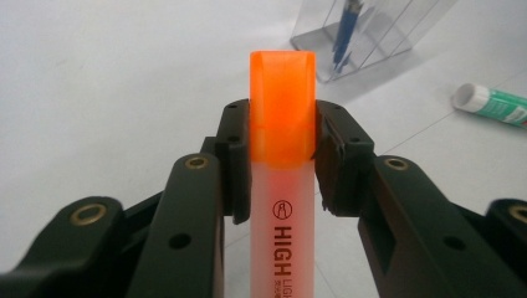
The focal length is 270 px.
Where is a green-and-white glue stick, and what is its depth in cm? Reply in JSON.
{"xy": [489, 102], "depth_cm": 23.8}
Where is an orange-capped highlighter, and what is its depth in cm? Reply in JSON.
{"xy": [282, 70], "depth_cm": 9.8}
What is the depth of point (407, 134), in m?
0.234
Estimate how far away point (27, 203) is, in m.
0.159
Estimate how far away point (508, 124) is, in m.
0.263
